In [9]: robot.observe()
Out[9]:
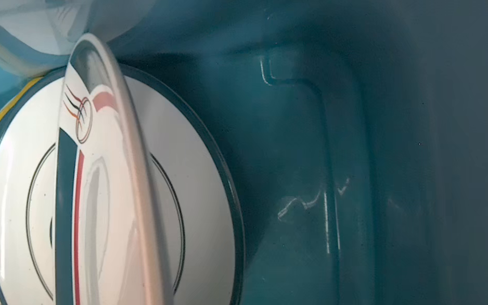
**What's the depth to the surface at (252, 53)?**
211 millimetres

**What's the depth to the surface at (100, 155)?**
153 millimetres

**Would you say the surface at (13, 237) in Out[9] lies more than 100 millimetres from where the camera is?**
Yes

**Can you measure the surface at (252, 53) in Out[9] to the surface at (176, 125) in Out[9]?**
62 millimetres

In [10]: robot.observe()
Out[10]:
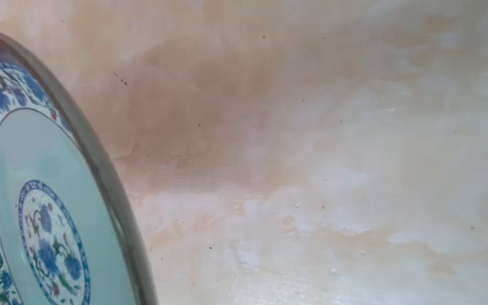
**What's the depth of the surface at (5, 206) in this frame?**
129 millimetres

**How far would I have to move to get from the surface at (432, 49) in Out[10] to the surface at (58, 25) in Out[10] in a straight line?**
238 millimetres

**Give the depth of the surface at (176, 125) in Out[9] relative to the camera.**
187 millimetres

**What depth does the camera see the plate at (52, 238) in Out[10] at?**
120 millimetres

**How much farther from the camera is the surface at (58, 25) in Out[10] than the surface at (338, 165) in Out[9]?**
33 millimetres

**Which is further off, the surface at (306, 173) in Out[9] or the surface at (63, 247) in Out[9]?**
The surface at (306, 173) in Out[9]

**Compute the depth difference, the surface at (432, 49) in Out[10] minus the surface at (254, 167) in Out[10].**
-36 millimetres

